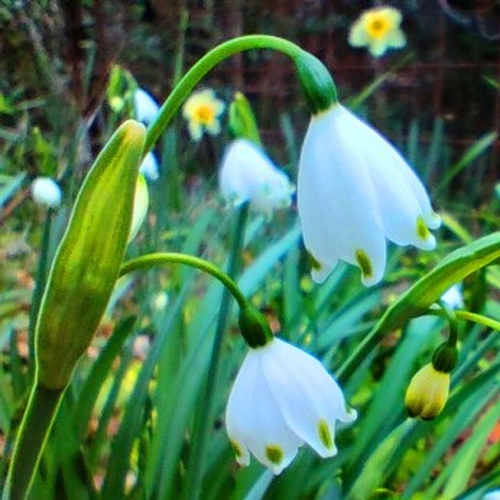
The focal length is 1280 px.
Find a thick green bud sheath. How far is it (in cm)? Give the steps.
Position in the image: (88, 256)
Edges: (48, 386), (132, 120)
Size in the image = √((132 - 48)² + (386 - 120)²) = 279 px
Physical size ≈ 3.8 cm
Depth = focal length · physical size / size in the image = 1280 · 3.8 / 279 = 17.4 cm
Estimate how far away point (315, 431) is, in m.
0.199
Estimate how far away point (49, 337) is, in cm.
17.7
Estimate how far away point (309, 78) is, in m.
0.180
